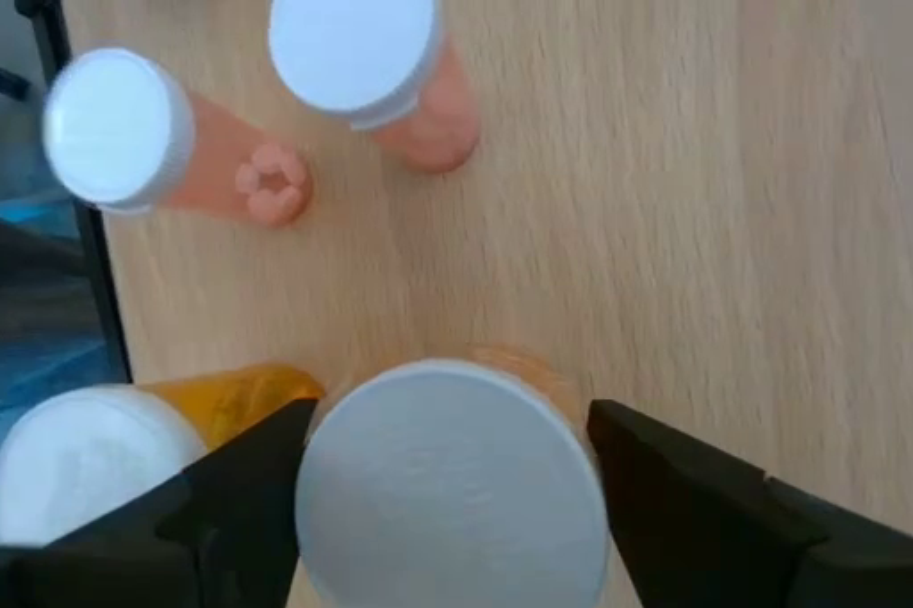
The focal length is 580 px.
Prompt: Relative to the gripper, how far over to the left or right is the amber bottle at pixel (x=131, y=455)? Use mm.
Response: 58 mm left.

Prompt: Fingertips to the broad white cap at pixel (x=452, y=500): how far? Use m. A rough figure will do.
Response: 0.03 m.

